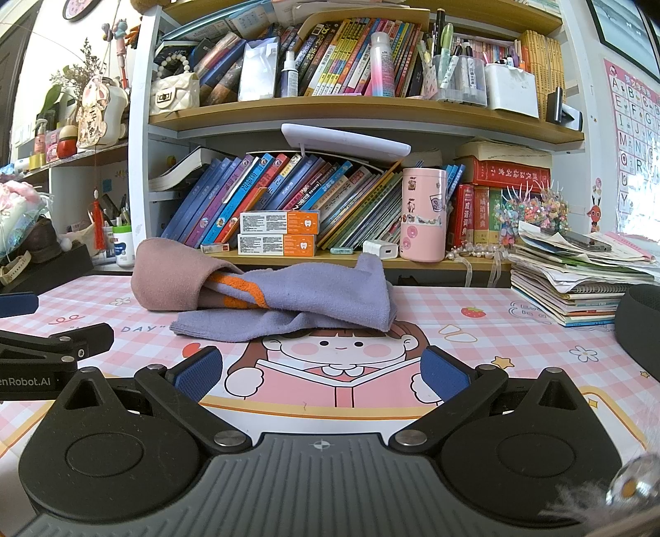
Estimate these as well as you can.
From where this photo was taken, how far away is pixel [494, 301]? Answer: about 44.0cm
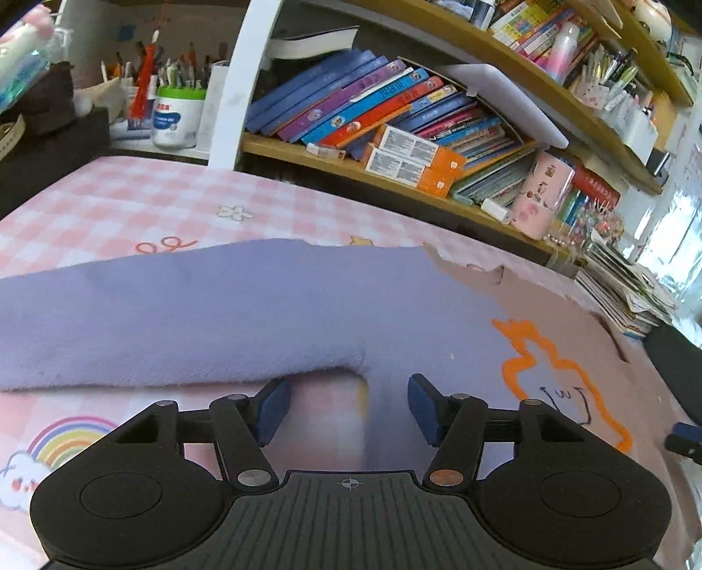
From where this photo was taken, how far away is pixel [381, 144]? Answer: about 45.0cm
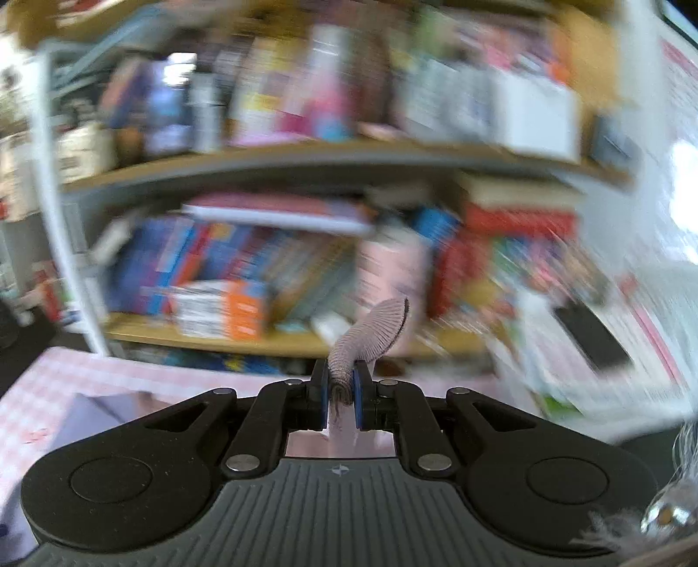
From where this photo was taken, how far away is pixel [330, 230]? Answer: about 37.1cm
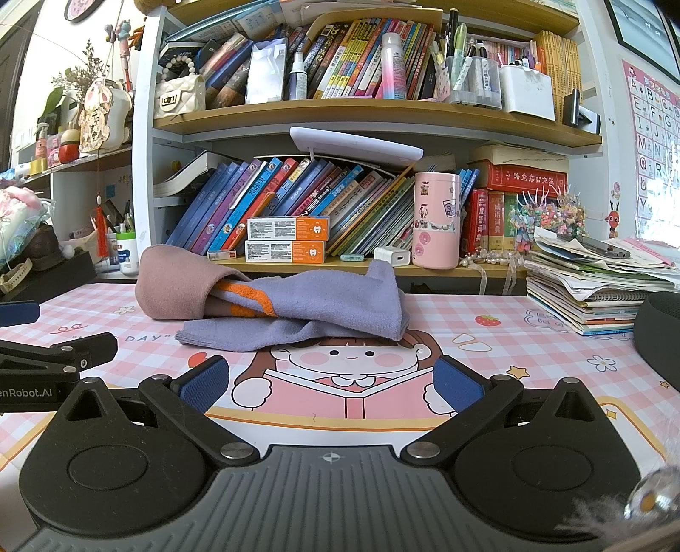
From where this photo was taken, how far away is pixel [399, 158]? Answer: about 48.6cm
